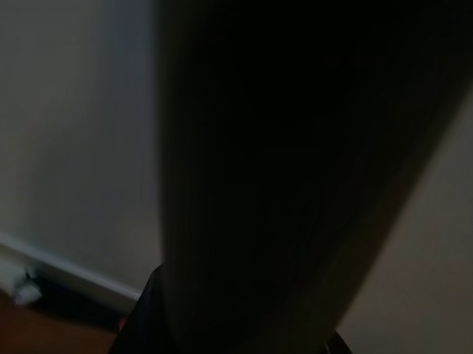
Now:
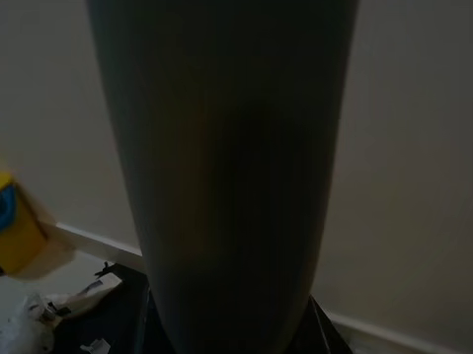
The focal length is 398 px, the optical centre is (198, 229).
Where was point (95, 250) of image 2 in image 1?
[15, 258]
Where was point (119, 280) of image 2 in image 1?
[40, 295]
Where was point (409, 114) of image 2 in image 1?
hidden
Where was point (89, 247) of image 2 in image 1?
[9, 255]
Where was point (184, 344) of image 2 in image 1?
on the gripper
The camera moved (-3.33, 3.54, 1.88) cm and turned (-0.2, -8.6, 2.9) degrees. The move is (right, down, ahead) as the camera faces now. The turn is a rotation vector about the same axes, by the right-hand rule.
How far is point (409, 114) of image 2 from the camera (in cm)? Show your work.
Same point in image 1: hidden, so can't triangulate
Estimated depth ≈ 37.9 cm
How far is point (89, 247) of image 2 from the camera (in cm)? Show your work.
Same point in image 1: (9, 255)
Lens distortion: small
Corrected for the turn = (9, 255) rotated by (0.2, 8.6, -2.9) degrees = (79, 260)
Disparity in y = 260 − 247 = 13 px
Pixels from centre = 260 − 229 = 31 px
Depth = (focal length × move down − pixels from centre × move ahead) ÷ disparity = (398 × 3.54 − 31 × 1.88) ÷ 13 = (1408.92 − 58.28) ÷ 13 = 1350.64 ÷ 13 = 103.9 cm
